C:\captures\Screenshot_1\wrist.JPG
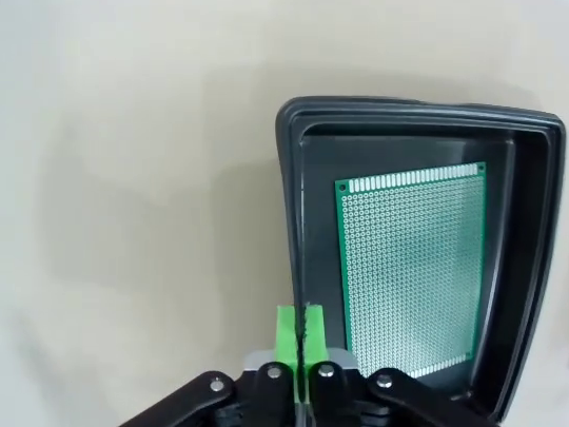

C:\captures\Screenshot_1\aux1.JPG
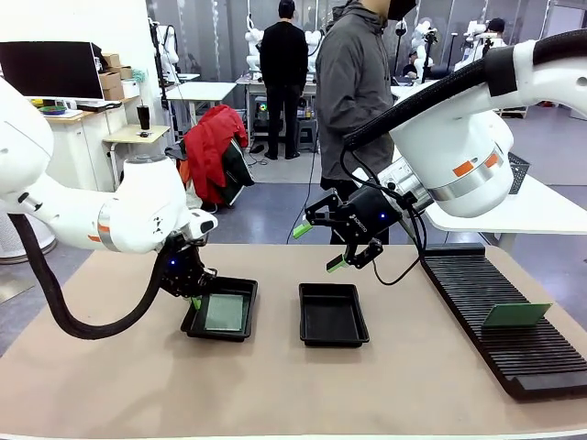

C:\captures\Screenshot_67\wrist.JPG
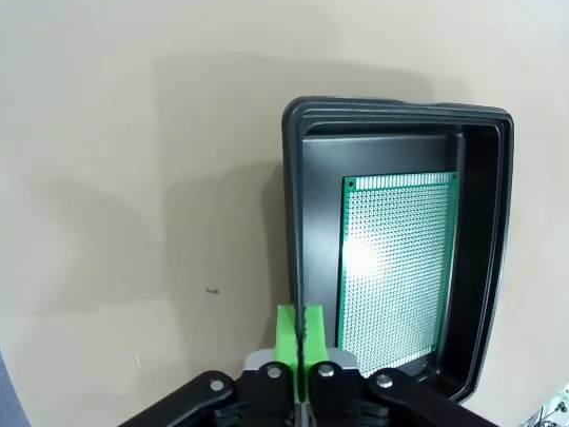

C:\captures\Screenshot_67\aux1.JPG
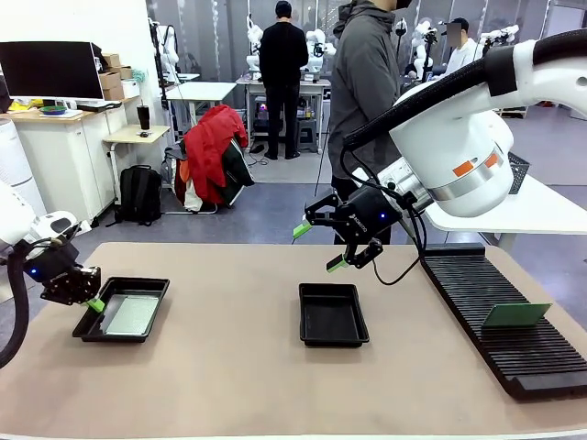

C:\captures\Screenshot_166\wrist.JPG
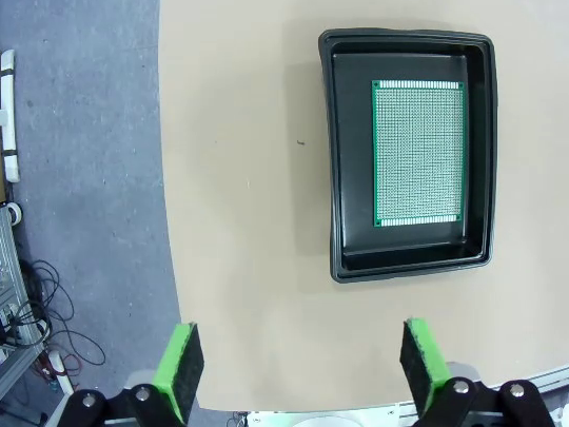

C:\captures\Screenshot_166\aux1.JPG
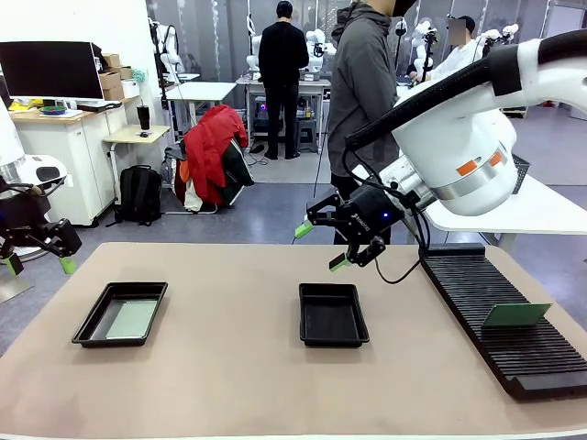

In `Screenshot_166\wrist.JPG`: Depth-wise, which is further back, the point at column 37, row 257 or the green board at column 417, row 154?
That would be the point at column 37, row 257.

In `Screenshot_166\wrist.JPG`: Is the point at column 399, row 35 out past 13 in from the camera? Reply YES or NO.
NO

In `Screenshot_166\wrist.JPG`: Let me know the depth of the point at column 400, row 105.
Estimated at 11 in.

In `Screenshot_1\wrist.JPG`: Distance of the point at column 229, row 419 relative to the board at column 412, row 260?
About 4 in.

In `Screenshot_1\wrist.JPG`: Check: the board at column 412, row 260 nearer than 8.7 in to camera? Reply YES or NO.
YES

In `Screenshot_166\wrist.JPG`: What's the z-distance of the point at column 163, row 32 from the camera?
It's about 11 in away.

